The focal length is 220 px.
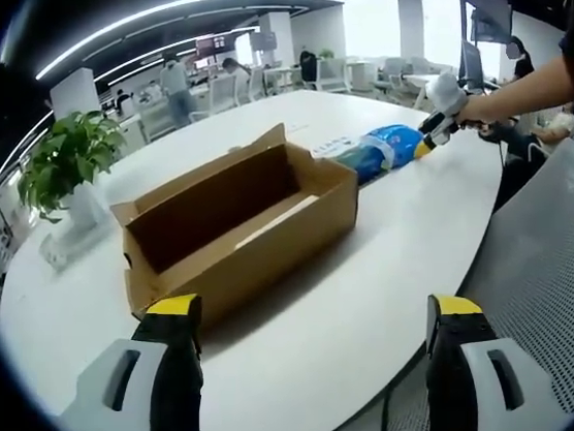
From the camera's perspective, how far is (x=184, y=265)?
0.299m

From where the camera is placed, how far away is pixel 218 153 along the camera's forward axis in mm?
592

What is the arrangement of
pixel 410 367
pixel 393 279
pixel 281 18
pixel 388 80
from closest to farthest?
1. pixel 410 367
2. pixel 393 279
3. pixel 388 80
4. pixel 281 18

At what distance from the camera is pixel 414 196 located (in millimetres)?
333

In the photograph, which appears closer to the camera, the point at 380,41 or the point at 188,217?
the point at 188,217

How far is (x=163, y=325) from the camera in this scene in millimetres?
80

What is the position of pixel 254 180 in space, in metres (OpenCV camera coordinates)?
(-0.052, -0.055, 0.345)

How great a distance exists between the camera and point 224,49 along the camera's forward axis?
8.625 ft

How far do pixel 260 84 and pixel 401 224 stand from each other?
9.980ft

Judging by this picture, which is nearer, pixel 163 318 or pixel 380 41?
pixel 163 318

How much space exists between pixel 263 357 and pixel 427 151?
467mm

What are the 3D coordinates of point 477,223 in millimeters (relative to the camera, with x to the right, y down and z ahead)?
(307, 18, 257)

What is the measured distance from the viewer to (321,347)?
192 mm

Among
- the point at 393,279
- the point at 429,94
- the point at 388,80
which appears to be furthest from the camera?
the point at 388,80

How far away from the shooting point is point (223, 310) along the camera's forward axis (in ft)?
0.726

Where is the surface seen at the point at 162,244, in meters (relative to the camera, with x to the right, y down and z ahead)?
(-0.188, 0.044, 0.290)

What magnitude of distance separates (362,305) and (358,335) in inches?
1.43

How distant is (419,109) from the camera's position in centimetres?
185.8

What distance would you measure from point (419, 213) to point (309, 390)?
0.959 ft

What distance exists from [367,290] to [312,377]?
0.116 m

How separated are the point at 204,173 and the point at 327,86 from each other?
3063 mm

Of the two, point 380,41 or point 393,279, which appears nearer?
point 393,279

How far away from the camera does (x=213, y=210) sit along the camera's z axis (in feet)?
1.057
